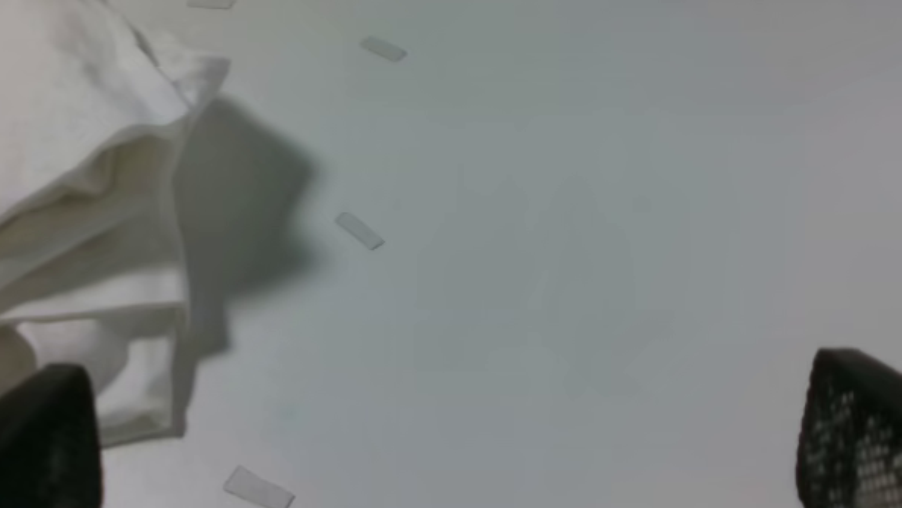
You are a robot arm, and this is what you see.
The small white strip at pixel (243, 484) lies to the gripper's left.
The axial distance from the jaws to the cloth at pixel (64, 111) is 21.9 cm.
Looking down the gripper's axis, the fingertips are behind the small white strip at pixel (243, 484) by 16.8 cm.
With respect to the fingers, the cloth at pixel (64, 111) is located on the left.
